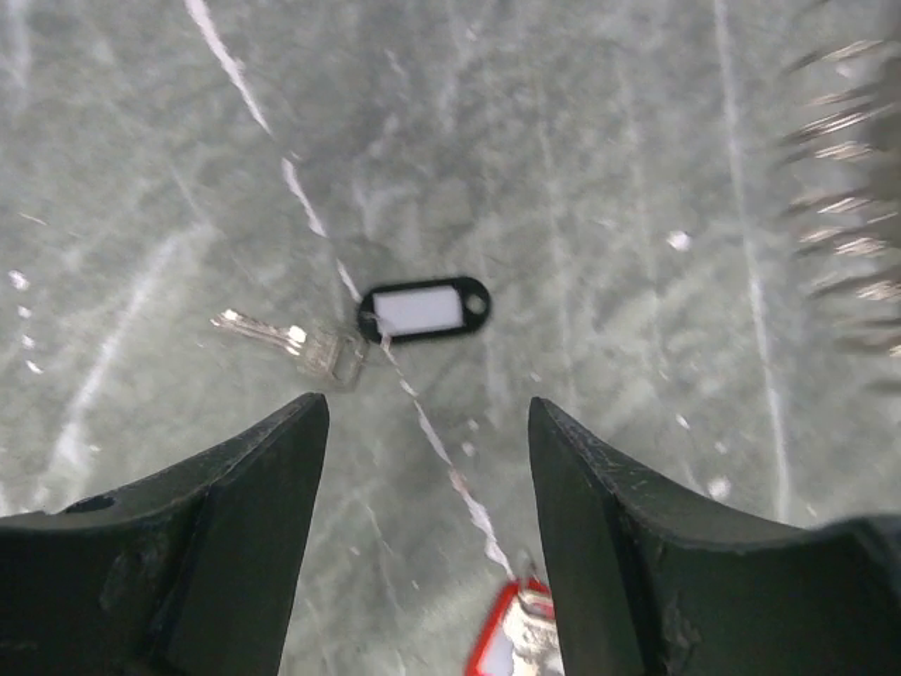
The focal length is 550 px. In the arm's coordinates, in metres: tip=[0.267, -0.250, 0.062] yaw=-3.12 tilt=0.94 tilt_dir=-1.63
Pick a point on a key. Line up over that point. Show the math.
Key: at (330, 355)
Spot straight below the gripper: (441, 403)
Gap right in the image: about -0.040 m
Gap up in the image: about 0.017 m
Image right, in the arm's axes = (cos(yaw), sin(yaw)) = (cos(-3.12), sin(-3.12)) = (-1.000, -0.022)
Image up, in the arm's axes = (-sin(yaw), cos(yaw)) = (0.022, -1.000)
Move = gap right * image right + gap up * image up = -0.040 * (-1.000, -0.022) + 0.017 * (0.022, -1.000) = (0.040, -0.016) m
New position = tip + move = (0.267, -0.250) + (0.040, -0.016) = (0.307, -0.266) m
Distance to move = sqrt(0.040^2 + (-0.016)^2) = 0.043 m
Lined up to begin with (within 0.02 m)? 0.043 >= 0.02, so no
